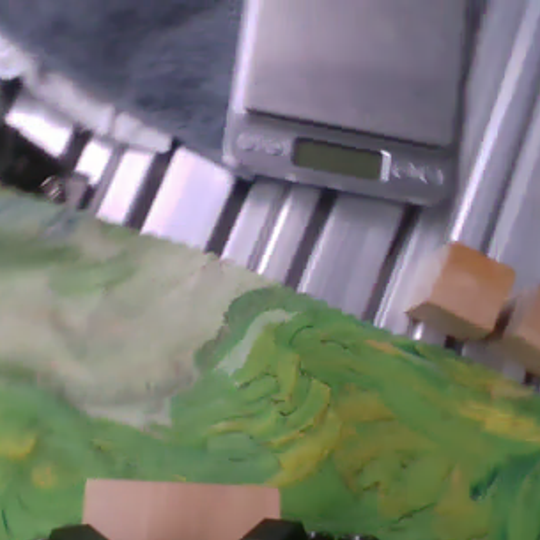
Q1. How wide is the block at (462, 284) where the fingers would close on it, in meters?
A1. 0.039 m

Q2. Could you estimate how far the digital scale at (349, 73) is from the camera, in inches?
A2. 14.7 in

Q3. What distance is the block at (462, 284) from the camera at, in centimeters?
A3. 35.2 cm

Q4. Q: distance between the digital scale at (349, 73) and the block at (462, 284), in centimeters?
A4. 11.1 cm

